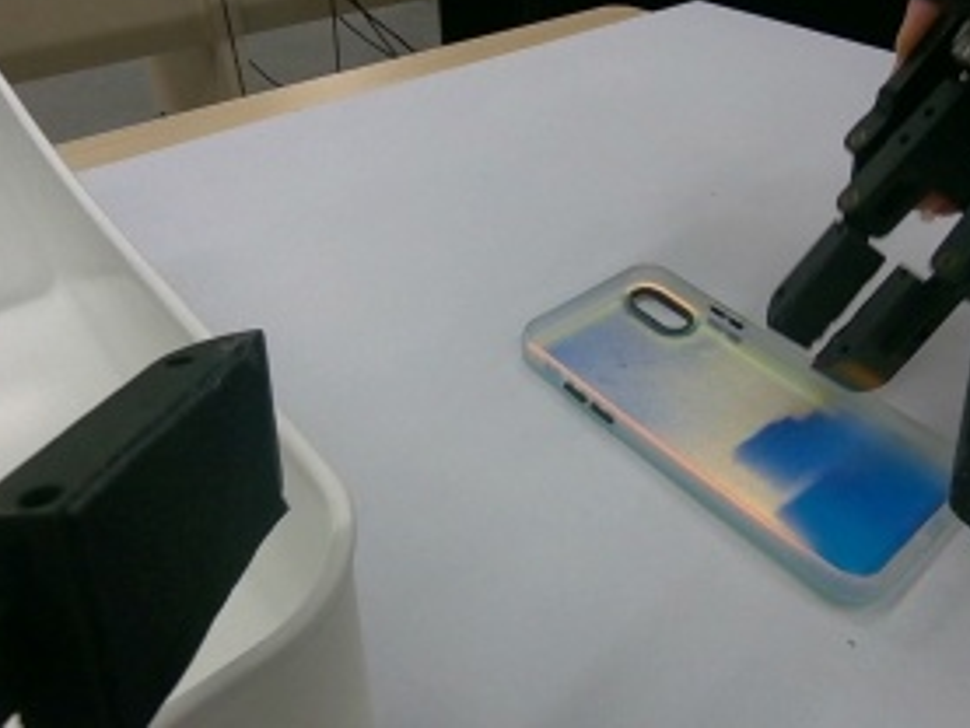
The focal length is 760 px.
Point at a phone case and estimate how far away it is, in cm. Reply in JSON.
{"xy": [789, 453], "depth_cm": 24.2}
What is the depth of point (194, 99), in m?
1.750
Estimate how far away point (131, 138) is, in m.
0.474
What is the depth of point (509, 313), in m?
0.300
